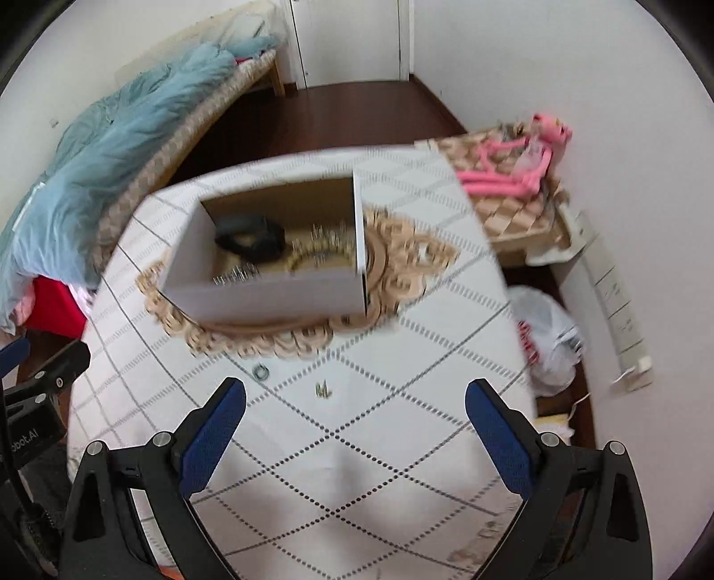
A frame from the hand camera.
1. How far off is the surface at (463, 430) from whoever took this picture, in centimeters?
19.5 cm
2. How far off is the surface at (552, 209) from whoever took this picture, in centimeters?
57.8 cm
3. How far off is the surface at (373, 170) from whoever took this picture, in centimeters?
35.9 cm
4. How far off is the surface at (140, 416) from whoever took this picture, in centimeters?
21.2 cm
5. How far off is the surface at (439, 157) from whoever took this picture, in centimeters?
37.0 cm
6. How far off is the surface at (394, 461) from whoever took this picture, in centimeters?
18.9 cm
